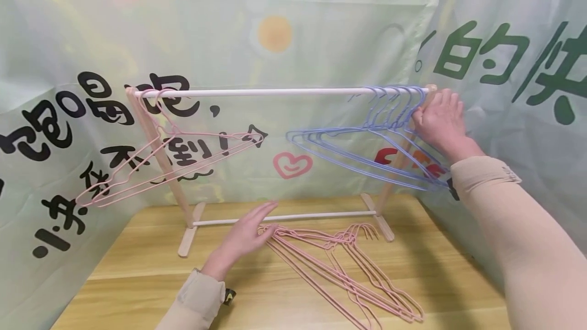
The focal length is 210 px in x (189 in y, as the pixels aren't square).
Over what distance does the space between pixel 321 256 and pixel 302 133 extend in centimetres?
38.1

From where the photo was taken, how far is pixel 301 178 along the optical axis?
726mm

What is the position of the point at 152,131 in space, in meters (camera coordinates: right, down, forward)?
(-0.294, -0.079, 0.460)

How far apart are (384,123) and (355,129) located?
0.211 ft

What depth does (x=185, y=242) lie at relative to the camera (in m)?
0.630

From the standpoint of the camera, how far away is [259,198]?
803 millimetres

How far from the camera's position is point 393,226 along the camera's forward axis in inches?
26.85

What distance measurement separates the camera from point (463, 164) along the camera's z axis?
35.7cm

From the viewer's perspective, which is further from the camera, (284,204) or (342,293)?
(284,204)

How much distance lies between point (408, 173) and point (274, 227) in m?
0.366

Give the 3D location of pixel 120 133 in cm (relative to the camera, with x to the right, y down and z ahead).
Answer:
(-47.1, -9.7, 59.9)

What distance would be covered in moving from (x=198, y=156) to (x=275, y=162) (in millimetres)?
225

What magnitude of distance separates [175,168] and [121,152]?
0.146 metres

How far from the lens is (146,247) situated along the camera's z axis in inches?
24.21

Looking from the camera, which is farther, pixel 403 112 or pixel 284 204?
pixel 284 204

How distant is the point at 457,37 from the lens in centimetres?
46.0

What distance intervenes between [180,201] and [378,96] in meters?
0.567

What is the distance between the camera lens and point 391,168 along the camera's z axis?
56.3 cm

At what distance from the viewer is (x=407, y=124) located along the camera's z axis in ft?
1.598

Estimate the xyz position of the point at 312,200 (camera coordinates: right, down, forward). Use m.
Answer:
(0.084, 0.148, 0.812)
